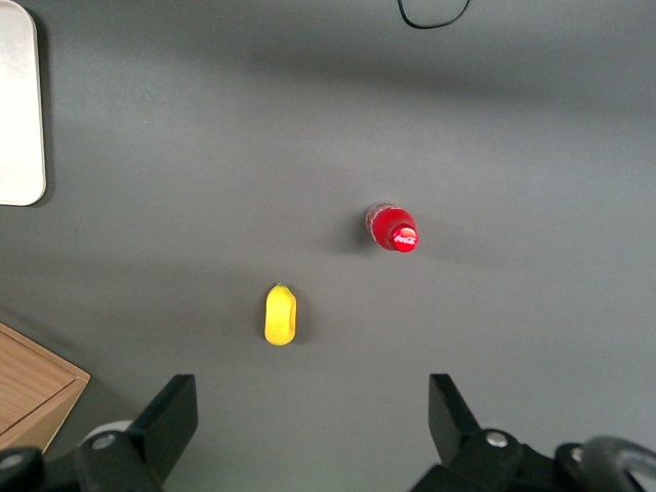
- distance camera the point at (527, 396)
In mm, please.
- 674 mm.
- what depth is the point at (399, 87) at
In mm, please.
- 566 mm.
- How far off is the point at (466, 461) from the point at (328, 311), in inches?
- 20.9 in.
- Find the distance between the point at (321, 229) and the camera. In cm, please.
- 59.6 cm.
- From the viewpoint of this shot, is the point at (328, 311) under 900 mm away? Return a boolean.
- True
